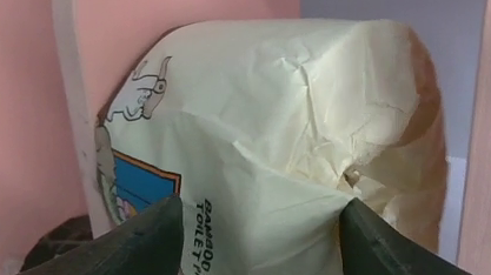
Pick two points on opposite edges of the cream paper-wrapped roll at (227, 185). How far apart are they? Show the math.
Actual size: about 14.3 cm
Opposite edges: (99, 185), (445, 185)
Apparent size = 445 - 99 = 346 px
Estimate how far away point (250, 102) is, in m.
0.135
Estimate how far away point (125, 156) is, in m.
0.171
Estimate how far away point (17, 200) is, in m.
0.342
